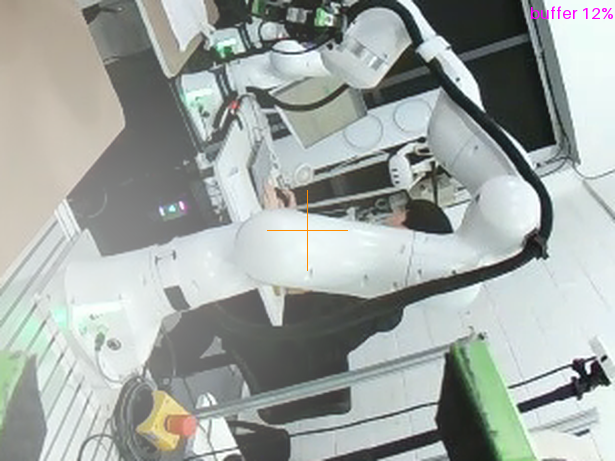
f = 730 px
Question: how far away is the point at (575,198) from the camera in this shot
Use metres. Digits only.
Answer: 4.48

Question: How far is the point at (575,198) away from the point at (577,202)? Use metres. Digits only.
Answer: 0.05

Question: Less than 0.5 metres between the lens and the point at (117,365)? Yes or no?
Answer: No.

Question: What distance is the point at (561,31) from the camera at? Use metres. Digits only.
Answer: 4.38

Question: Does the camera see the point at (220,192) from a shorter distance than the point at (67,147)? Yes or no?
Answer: No.

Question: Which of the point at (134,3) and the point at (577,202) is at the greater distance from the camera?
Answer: point at (577,202)

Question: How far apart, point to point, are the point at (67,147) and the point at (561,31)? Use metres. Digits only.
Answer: 4.14

